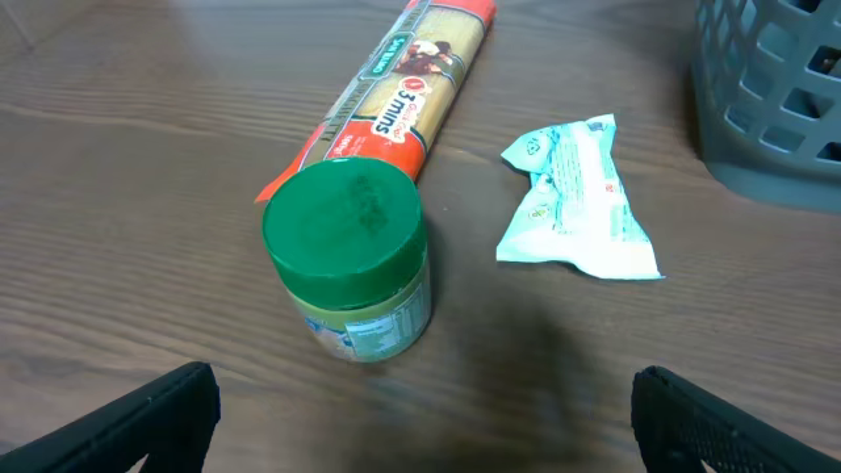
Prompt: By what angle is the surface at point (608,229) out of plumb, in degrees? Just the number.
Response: 58

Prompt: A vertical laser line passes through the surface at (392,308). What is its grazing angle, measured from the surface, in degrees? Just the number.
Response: 1

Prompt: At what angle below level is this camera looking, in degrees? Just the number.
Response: 51

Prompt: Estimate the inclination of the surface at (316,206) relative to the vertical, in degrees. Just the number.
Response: 87

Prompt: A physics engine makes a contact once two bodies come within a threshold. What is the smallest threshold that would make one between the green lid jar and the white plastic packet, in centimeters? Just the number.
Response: 4.4

